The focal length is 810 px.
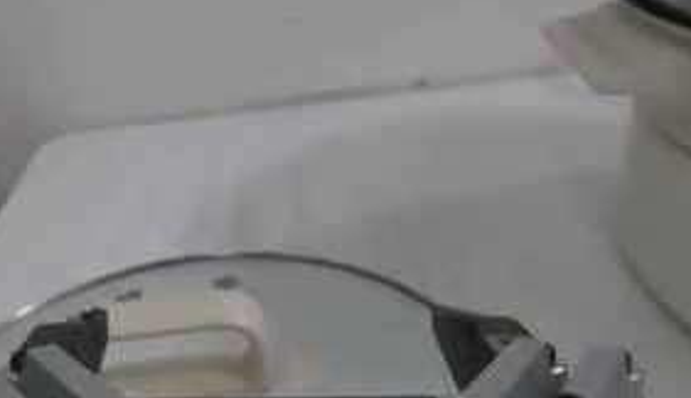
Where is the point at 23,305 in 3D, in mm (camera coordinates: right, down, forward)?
(-184, 62, 447)

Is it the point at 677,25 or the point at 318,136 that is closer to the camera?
the point at 677,25

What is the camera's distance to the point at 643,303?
16.45 inches

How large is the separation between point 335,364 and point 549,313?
109 mm

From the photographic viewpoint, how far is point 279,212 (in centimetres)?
52.4

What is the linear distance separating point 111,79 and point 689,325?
18.42 inches

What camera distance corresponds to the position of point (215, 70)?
66.4 centimetres

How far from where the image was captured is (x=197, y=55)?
2.150ft

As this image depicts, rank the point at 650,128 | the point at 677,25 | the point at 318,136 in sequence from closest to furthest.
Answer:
the point at 677,25 → the point at 650,128 → the point at 318,136

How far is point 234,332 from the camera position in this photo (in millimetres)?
345

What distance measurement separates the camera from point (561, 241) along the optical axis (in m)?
0.47

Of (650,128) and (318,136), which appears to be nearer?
(650,128)

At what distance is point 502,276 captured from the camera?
1.457ft

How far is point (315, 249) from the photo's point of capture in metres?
0.48

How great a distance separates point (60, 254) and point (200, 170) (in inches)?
5.06

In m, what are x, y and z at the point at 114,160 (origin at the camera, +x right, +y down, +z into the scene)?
(-0.182, -0.029, 0.616)

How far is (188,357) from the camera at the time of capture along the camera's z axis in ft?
1.13

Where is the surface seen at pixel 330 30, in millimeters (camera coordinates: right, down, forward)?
(-14, -138, 658)

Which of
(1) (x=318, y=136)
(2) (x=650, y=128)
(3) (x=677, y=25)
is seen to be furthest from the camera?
(1) (x=318, y=136)

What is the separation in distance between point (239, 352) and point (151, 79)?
0.38 meters

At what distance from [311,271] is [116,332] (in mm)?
159

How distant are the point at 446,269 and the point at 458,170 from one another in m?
0.12
